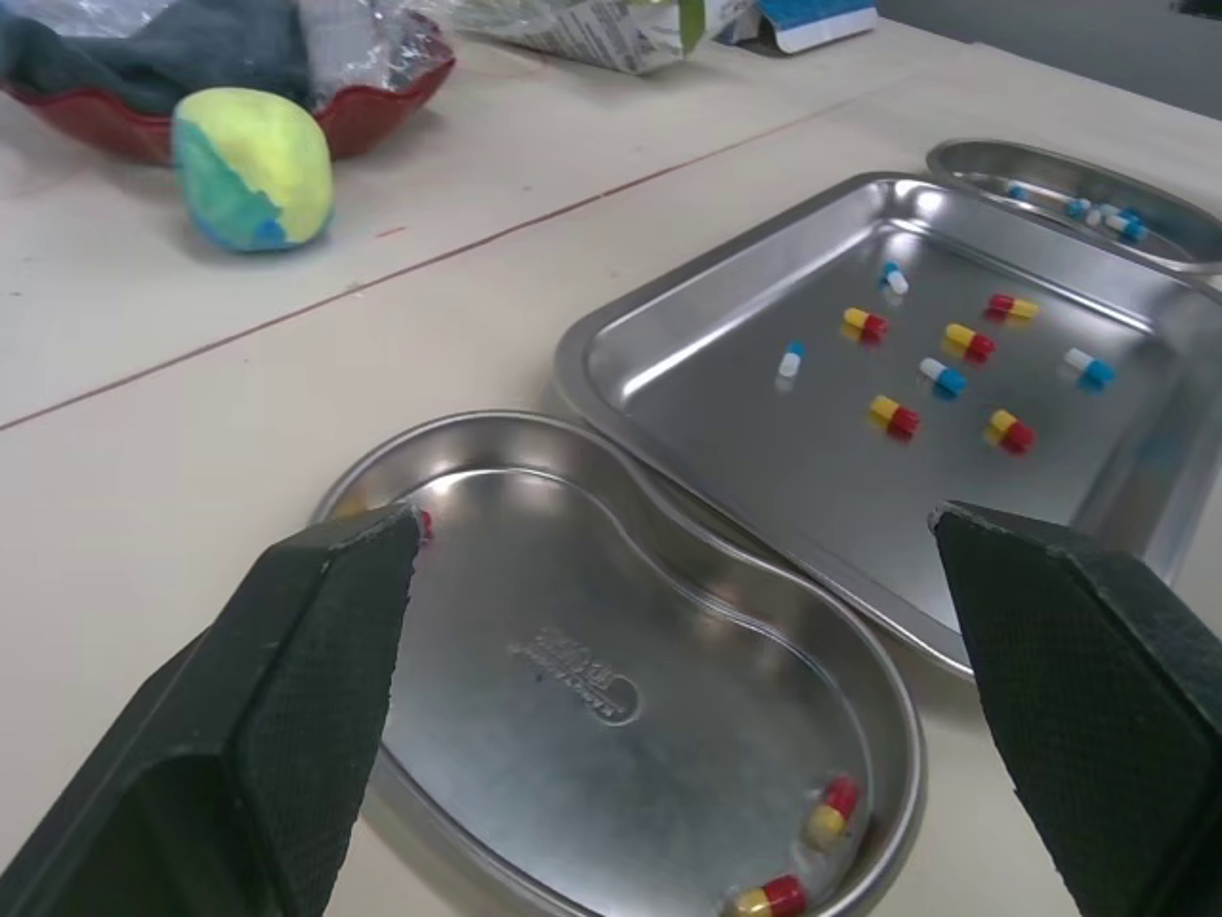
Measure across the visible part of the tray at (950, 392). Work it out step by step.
Actual size: about 21.3 cm
Edge pixels: (731, 242), (1180, 550)
Size in pixels = sqrt((1180 - 731)^2 + (550 - 242)^2) = 544 px
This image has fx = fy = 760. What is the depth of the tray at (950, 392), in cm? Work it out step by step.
Distance from the camera = focal length * actual size / size in pixels = 760 * 21.3 / 544 = 29.8 cm
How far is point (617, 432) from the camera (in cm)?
25.1
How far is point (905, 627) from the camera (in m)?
0.205
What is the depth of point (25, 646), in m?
0.192
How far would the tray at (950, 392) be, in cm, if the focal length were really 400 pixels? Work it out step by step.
Distance from the camera = focal length * actual size / size in pixels = 400 * 21.3 / 544 = 15.7 cm
